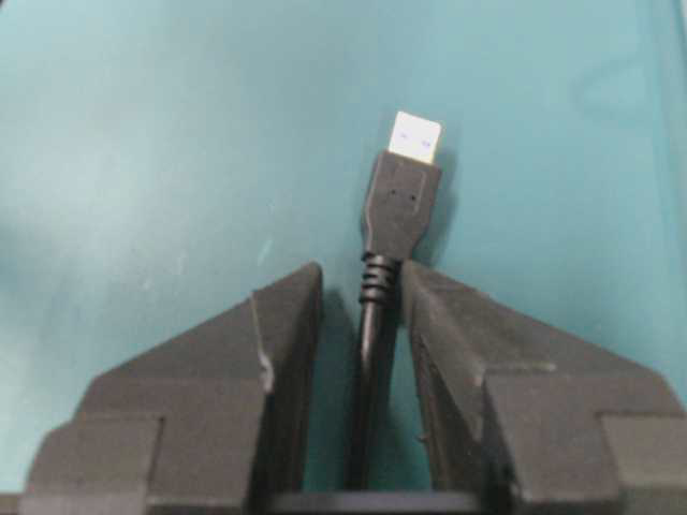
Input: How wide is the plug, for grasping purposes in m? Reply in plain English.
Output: About 0.012 m.
